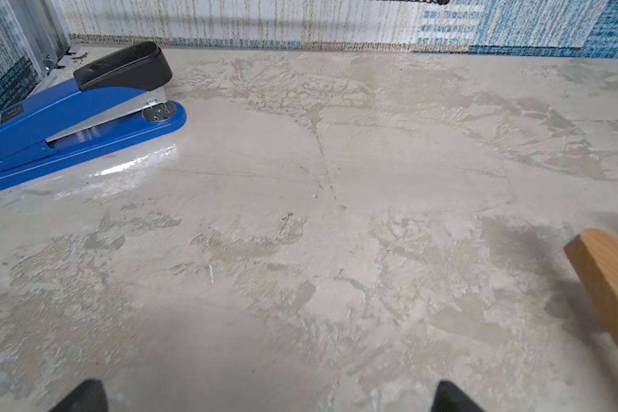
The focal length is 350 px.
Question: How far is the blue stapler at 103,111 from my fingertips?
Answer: 0.235 meters

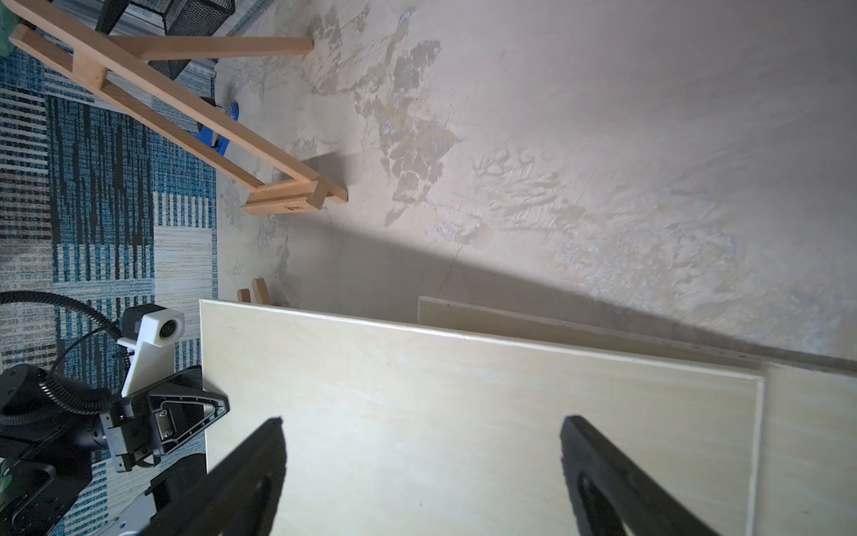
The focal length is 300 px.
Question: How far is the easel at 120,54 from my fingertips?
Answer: 0.354 meters

